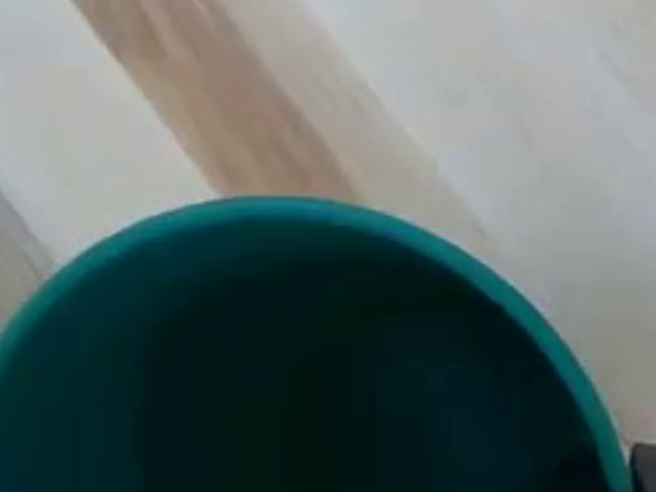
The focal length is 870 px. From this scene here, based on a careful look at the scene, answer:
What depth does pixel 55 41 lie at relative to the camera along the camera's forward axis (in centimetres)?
25.3

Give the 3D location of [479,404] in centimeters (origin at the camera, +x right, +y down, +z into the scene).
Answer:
(2.9, 3.1, 16.6)

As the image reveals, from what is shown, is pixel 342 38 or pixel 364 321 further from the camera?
pixel 342 38

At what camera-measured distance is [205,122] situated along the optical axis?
0.769ft

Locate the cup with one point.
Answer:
(256, 442)

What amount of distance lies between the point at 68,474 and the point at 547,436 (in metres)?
0.08

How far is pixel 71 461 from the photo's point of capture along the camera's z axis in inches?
4.97

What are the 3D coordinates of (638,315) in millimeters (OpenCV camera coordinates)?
(71, 16, 190)

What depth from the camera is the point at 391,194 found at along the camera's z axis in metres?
0.21

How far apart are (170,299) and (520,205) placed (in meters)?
0.10

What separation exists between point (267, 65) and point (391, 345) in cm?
9.2

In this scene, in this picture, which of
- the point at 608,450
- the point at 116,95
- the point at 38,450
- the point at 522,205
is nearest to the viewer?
the point at 608,450

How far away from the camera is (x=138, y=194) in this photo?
24.0cm

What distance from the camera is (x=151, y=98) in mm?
241

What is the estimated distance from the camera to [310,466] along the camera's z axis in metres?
0.17

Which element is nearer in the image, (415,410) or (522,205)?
(415,410)

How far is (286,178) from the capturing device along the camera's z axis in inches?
8.85

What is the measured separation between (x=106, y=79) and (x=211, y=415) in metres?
0.12
